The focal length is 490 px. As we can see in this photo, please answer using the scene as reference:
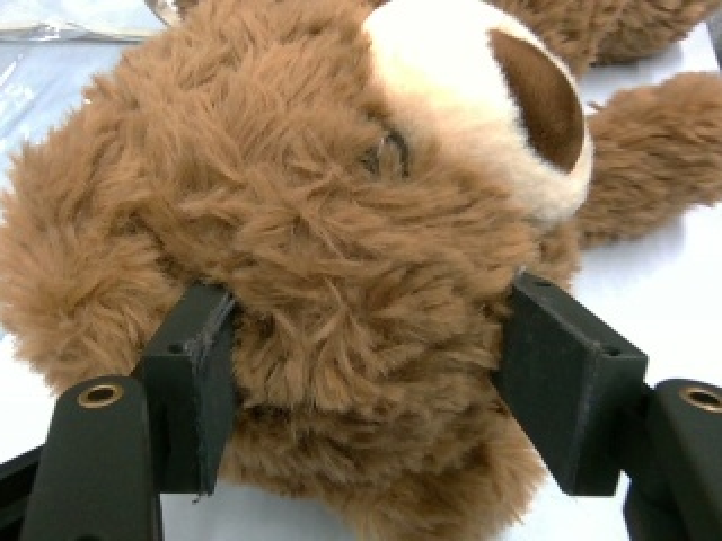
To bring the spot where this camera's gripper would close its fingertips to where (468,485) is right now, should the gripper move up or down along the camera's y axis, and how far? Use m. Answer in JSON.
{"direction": "down", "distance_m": 0.038}

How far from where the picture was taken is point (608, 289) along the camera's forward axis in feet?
0.62

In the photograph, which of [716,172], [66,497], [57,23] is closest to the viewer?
[66,497]

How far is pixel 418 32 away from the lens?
11.8 centimetres

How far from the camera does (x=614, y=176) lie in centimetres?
18.3

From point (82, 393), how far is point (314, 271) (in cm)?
4.0

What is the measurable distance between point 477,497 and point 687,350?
0.372ft

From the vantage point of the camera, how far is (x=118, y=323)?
87 mm

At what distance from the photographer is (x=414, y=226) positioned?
0.290 feet

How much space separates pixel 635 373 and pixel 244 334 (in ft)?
0.20

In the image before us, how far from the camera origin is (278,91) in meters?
0.09

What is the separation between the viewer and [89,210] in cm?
9.0

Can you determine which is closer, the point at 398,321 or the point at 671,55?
the point at 398,321

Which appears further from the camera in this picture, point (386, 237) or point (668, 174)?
point (668, 174)

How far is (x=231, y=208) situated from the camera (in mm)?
86

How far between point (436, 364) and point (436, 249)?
21mm

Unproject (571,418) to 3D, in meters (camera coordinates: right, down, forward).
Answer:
(0.032, 0.023, 0.077)

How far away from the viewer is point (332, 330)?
0.09m

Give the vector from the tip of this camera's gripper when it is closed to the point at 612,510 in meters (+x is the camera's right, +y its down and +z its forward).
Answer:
(0.073, 0.063, 0.035)

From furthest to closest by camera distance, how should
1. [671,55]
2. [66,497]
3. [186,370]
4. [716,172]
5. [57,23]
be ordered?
[57,23] > [671,55] > [716,172] > [186,370] > [66,497]

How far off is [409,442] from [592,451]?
0.03 meters

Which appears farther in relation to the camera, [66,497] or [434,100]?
[434,100]

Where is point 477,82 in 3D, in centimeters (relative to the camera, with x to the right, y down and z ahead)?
(2.5, -4.1, 10.8)

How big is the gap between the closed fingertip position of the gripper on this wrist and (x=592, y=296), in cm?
11.2

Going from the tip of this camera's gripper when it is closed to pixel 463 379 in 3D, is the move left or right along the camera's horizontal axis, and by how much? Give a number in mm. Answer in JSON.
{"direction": "right", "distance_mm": 18}

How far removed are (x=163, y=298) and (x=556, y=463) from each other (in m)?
0.07

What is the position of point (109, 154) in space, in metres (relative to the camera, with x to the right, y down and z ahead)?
(-0.050, -0.023, 0.093)
